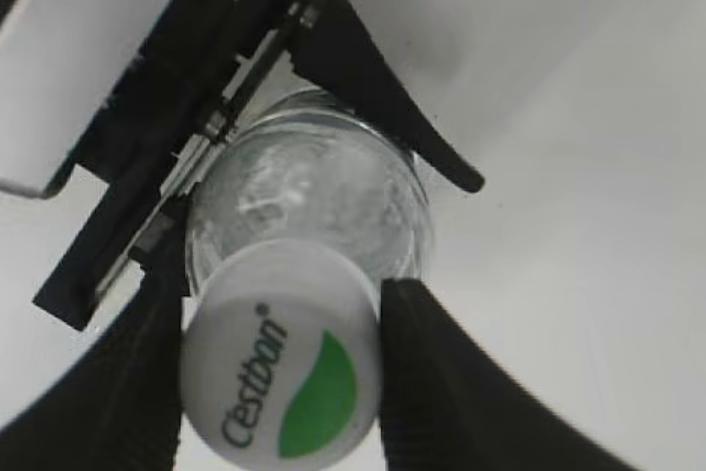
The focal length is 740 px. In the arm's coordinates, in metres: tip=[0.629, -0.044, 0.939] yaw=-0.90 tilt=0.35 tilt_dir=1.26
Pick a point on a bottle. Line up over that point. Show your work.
Bottle: at (309, 214)
Going straight down, the gripper lands at: (284, 333)
Gap right in the image ≈ -0.001 m
Gap up in the image ≈ 0.013 m
Image right, in the arm's axes = (cos(yaw), sin(yaw)) = (cos(-0.90), sin(-0.90)) = (0.622, -0.783)
Image up, in the arm's axes = (-sin(yaw), cos(yaw)) = (0.783, 0.622)
Move = gap right * image right + gap up * image up = -0.001 * (0.622, -0.783) + 0.013 * (0.783, 0.622) = (0.010, 0.009) m
Target = tip + move = (0.629, -0.044) + (0.010, 0.009) = (0.639, -0.035) m
Distance to move = sqrt(0.010^2 + 0.009^2) = 0.013 m
Already lined up (within 0.02 m)? 0.013 < 0.02, so yes
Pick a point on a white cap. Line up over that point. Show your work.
White cap: at (282, 342)
Going straight down, the gripper lands at: (284, 333)
Gap right in the image ≈ 0.003 m
Gap up in the image ≈ 0.008 m
Image right, in the arm's axes = (cos(yaw), sin(yaw)) = (cos(-0.90), sin(-0.90)) = (0.622, -0.783)
Image up, in the arm's axes = (-sin(yaw), cos(yaw)) = (0.783, 0.622)
Move = gap right * image right + gap up * image up = 0.003 * (0.622, -0.783) + 0.008 * (0.783, 0.622) = (0.008, 0.003) m
Target = tip + move = (0.629, -0.044) + (0.008, 0.003) = (0.637, -0.041) m
Distance to move = sqrt(0.008^2 + 0.003^2) = 0.009 m
Already lined up (within 0.02 m)? 0.009 < 0.02, so yes
